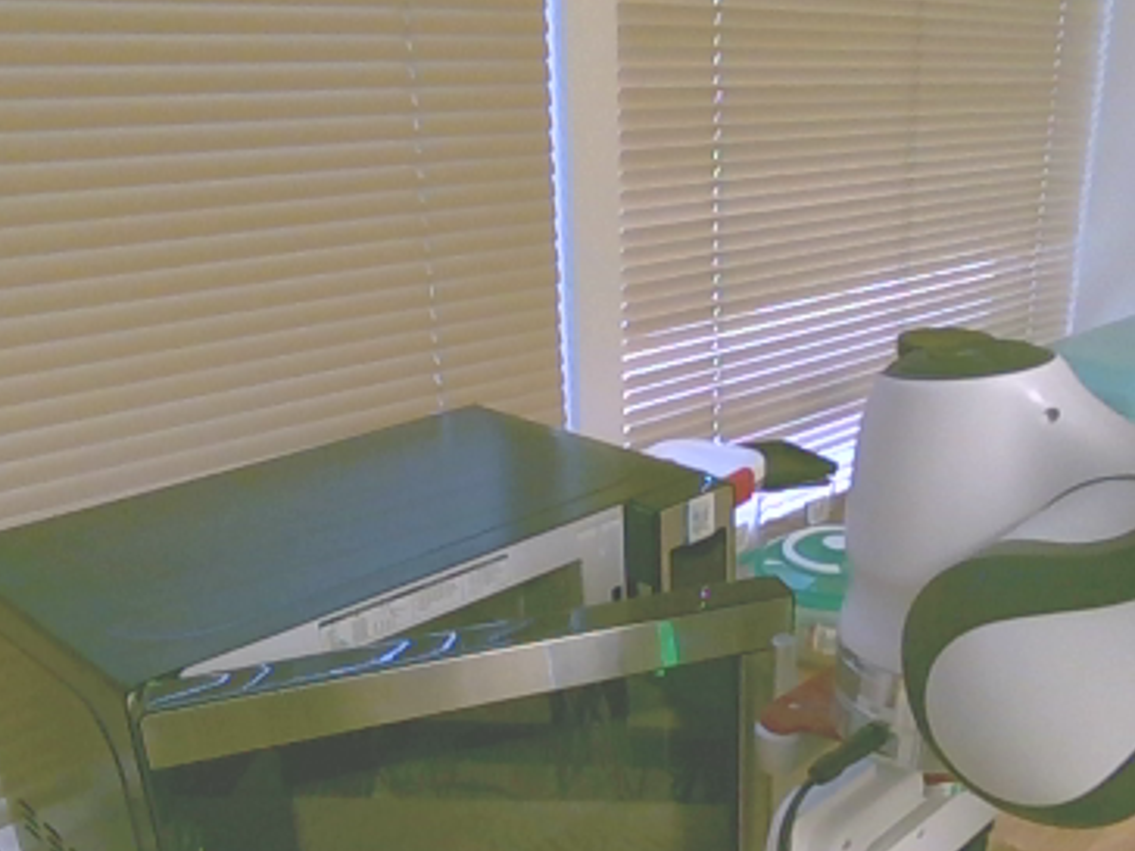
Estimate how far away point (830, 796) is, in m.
0.524
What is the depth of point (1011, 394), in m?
0.470
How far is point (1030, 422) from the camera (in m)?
0.473
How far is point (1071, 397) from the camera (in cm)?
47.5
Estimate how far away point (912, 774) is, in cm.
54.7
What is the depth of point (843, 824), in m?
0.515
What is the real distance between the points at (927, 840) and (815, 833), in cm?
8.4
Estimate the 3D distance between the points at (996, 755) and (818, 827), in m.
0.132
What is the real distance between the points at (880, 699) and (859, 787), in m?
0.039
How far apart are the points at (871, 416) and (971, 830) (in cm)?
22.5
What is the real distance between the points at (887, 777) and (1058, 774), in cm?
15.3
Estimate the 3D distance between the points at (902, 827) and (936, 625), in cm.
17.1
